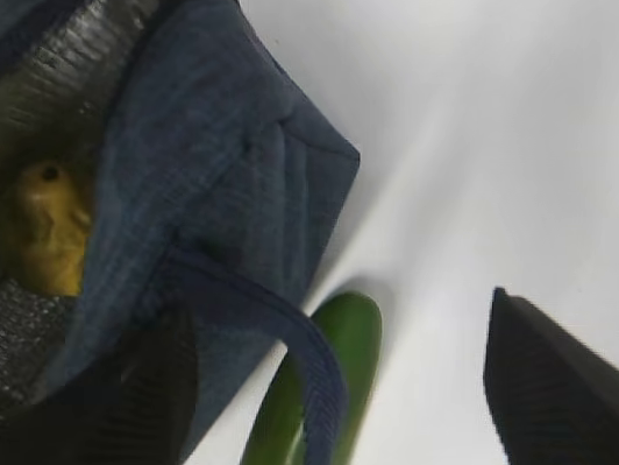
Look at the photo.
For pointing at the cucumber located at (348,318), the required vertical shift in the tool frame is down.
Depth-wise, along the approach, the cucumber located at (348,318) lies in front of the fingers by 11.7 cm.
